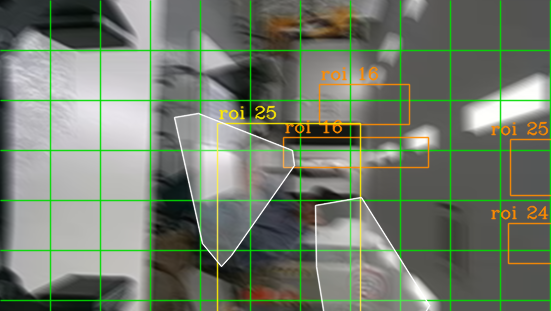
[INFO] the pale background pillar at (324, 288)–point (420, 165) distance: 2.53 meters
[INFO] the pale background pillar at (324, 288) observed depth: 5.49 meters
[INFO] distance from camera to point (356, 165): 7.73 meters
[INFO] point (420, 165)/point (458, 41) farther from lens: Point (420, 165)
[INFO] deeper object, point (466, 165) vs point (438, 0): Point (438, 0)
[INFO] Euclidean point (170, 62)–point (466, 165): 3.01 meters
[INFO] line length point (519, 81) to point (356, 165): 5.22 meters
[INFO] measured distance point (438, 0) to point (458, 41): 1.01 meters
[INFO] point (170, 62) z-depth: 2.50 meters
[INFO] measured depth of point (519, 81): 2.57 meters
